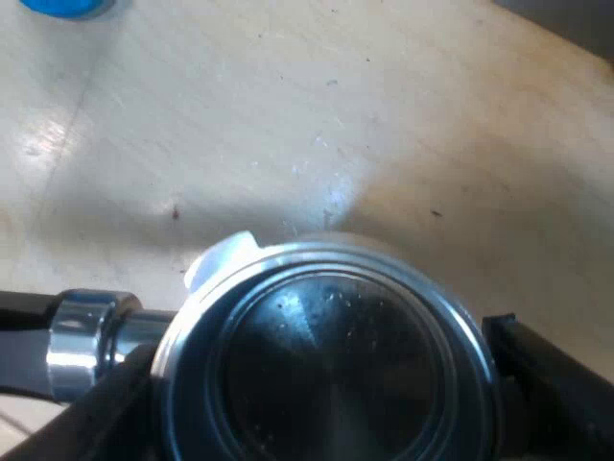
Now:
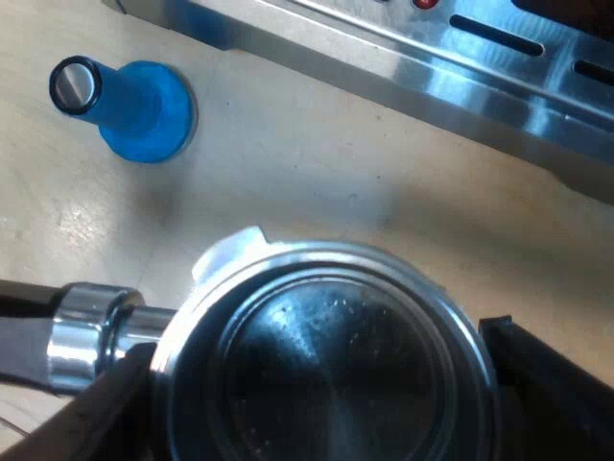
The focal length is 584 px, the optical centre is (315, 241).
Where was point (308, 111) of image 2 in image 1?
out of view
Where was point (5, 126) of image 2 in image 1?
out of view
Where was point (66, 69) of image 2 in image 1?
out of view
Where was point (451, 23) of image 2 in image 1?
out of view
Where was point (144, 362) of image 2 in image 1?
on the gripper
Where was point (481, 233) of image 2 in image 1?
[494, 145]
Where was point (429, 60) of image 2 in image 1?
out of view
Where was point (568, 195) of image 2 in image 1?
out of view
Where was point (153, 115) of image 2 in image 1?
out of view
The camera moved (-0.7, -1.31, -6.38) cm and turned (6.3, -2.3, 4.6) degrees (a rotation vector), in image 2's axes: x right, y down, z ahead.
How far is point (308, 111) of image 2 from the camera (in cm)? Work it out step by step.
Same point in image 1: out of view, so can't triangulate
Depth by eye ≈ 28.7 cm
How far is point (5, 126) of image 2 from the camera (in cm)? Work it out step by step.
Same point in image 1: out of view, so can't triangulate
Depth by eye ≈ 32.2 cm
